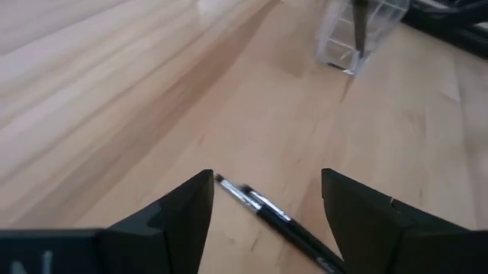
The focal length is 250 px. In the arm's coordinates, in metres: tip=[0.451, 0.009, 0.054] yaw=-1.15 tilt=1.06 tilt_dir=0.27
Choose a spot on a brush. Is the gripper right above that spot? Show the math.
Brush: at (266, 213)
Going straight down, the gripper lands at: (239, 228)
Gap right in the picture ~ 0.018 m
Gap up in the picture ~ 0.011 m
Picture right, in the arm's axes = (cos(yaw), sin(yaw)) = (cos(-1.15), sin(-1.15)) = (0.408, -0.913)
Picture up, in the arm's axes = (-sin(yaw), cos(yaw)) = (0.913, 0.408)
Move = gap right * picture right + gap up * picture up = 0.018 * (0.408, -0.913) + 0.011 * (0.913, 0.408) = (0.017, -0.012) m
Goal = tip + move = (0.451, 0.009) + (0.017, -0.012) = (0.468, -0.003) m
Distance to move = sqrt(0.017**2 + (-0.012)**2) = 0.021 m
Lined up (within 0.02 m)? 0.021 >= 0.02, so no
